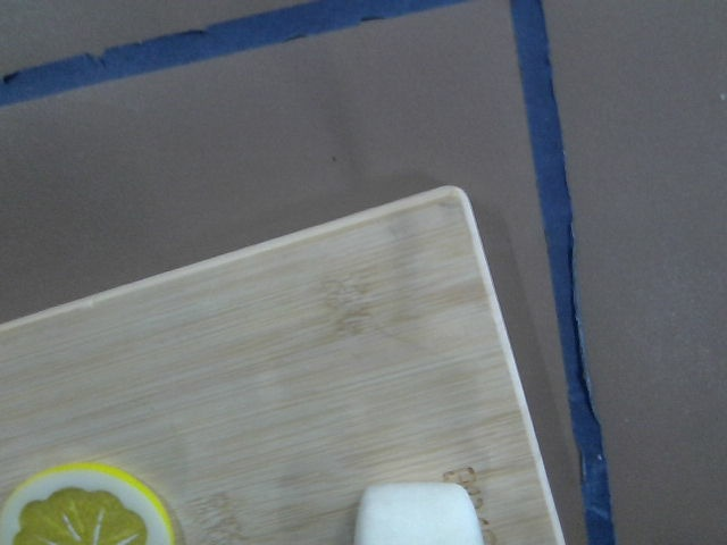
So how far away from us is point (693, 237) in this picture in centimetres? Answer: ~17.0 cm
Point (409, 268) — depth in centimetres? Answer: ~15.9 cm
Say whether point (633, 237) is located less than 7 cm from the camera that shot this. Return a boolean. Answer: false
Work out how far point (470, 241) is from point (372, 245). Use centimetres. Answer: ~2.9 cm
